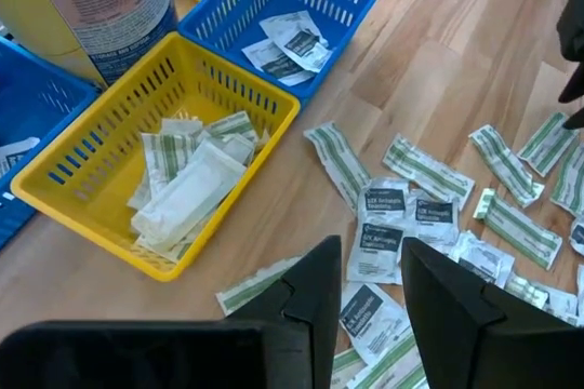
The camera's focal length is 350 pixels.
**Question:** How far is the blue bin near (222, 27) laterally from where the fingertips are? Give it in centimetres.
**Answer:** left by 11.6 centimetres

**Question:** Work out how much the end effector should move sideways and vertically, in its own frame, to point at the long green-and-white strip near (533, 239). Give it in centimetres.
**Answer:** right by 16.4 centimetres, then down by 9.0 centimetres

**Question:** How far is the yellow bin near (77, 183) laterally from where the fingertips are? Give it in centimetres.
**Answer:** left by 19.4 centimetres

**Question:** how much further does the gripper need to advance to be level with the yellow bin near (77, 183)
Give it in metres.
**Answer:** 0.131 metres

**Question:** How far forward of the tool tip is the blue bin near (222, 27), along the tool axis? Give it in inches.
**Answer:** 9.3 inches

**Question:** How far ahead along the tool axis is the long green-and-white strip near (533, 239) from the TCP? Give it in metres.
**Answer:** 0.191 metres

